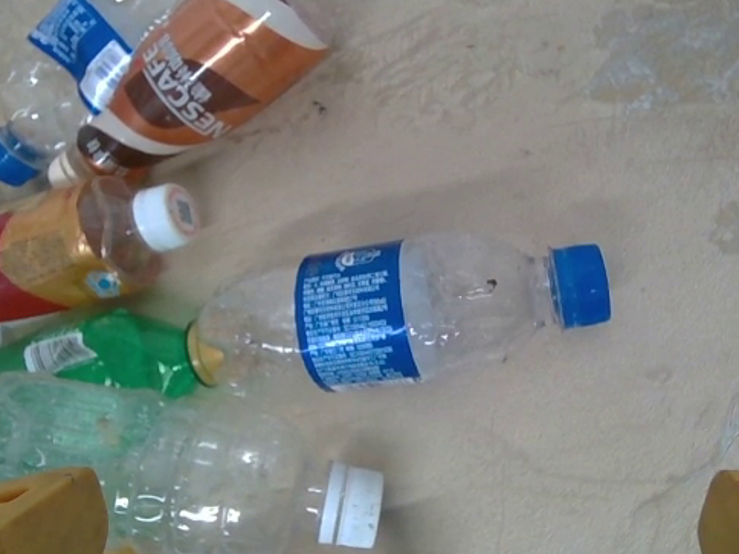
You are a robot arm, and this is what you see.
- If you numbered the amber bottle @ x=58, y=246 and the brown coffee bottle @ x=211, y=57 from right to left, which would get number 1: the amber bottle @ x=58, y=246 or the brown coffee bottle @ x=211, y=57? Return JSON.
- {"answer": "the brown coffee bottle"}
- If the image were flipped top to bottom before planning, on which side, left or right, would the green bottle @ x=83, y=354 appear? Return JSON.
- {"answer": "left"}
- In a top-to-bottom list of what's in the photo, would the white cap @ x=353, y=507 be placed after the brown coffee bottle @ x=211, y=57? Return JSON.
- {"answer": "yes"}
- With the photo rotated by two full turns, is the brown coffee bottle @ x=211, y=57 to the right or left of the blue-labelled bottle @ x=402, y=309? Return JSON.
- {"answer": "left"}
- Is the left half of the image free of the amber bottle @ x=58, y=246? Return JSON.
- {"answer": "no"}
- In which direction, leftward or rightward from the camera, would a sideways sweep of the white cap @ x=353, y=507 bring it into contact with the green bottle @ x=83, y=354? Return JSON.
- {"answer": "leftward"}
